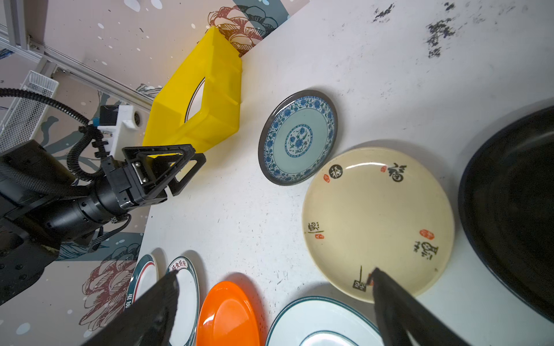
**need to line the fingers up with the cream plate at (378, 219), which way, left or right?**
right

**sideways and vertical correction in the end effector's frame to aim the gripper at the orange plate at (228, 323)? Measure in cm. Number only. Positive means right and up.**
[-8, -26]

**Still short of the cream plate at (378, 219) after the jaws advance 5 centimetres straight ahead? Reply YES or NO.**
YES.

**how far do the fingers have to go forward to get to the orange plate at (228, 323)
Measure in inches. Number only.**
4

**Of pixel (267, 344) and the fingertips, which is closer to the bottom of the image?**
Pixel (267, 344).

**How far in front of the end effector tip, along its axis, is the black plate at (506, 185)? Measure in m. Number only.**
0.07

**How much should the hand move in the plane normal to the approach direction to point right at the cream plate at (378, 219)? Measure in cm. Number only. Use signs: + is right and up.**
[11, -5]

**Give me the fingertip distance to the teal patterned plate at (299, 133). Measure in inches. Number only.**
10

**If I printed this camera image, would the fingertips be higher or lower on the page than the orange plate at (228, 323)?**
Higher.

